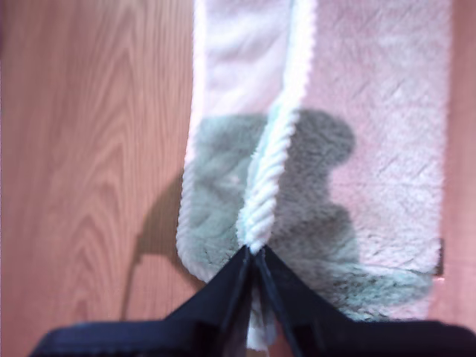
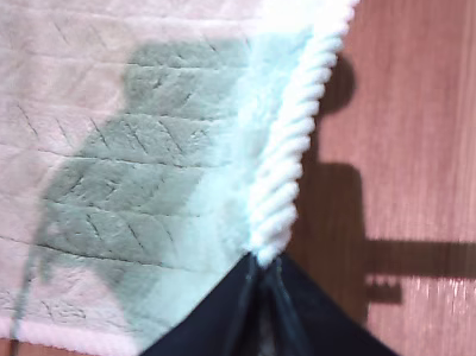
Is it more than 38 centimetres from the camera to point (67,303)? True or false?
false
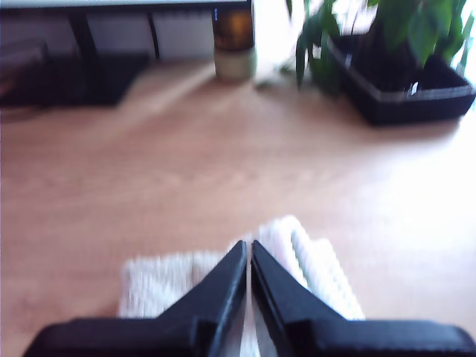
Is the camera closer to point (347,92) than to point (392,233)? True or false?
false
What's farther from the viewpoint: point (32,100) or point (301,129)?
point (32,100)
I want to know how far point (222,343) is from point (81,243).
~23.3 centimetres
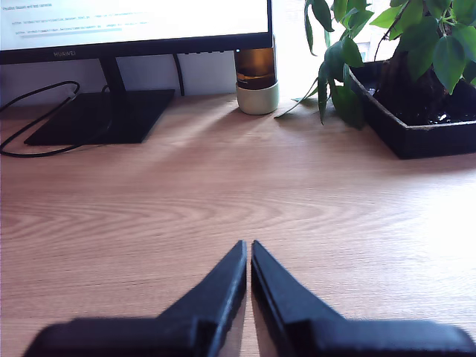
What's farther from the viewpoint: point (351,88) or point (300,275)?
point (351,88)
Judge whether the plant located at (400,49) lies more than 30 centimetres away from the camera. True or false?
true
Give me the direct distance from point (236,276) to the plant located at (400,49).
~36.7 centimetres
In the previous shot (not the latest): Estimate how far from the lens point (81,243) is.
~27.5 centimetres
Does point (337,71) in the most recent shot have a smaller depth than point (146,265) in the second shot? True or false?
false
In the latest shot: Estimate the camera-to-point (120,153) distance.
~43.8 centimetres
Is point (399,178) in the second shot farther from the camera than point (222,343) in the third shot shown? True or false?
true
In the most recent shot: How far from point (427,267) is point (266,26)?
~30.6 centimetres
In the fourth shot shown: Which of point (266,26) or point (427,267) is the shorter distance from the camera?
point (427,267)
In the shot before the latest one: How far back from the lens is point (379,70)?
~41.4 centimetres
